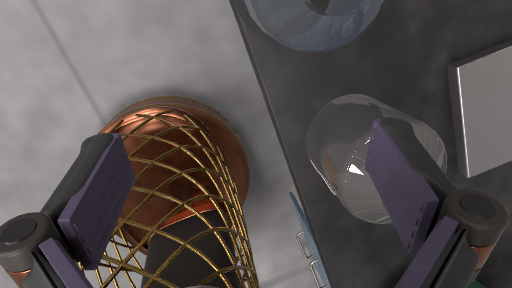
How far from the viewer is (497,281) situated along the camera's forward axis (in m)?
0.57

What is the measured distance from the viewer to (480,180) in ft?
1.59

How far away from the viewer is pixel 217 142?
108.8 centimetres

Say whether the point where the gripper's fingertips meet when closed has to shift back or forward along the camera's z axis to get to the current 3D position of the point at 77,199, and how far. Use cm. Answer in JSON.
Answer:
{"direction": "back", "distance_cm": 3.6}

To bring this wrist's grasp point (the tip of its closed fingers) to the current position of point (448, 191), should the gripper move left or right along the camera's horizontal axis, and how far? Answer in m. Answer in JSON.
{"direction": "right", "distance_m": 0.058}

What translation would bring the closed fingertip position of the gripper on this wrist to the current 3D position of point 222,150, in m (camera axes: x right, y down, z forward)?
(-0.107, 0.019, 0.969)

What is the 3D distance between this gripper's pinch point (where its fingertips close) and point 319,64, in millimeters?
275

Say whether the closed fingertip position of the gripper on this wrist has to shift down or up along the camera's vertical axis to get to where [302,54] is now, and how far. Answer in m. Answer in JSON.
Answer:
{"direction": "up", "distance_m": 0.102}

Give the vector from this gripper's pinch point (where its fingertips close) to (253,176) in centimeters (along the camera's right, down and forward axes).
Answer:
(-0.7, 13.2, 125.9)

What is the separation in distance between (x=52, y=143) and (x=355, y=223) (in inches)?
45.08

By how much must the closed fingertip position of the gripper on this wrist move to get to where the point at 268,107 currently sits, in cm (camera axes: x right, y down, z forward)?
(1.8, -4.6, 26.8)

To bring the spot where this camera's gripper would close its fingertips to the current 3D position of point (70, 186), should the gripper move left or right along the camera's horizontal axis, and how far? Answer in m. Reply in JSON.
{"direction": "left", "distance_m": 0.054}

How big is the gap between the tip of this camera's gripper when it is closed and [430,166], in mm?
66

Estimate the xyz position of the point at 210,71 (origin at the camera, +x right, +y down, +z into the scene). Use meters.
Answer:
(-0.164, -0.261, 1.212)

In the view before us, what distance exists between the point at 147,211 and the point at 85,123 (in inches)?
15.36

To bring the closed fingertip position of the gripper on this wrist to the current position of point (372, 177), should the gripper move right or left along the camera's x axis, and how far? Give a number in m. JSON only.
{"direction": "right", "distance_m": 0.049}

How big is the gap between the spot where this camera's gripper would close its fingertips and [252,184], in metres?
1.28

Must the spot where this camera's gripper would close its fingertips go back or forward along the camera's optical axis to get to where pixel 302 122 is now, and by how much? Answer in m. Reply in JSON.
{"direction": "forward", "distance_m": 0.270}

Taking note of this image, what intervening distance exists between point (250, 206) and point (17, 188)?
2.914 ft

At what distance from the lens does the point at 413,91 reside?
0.42 metres
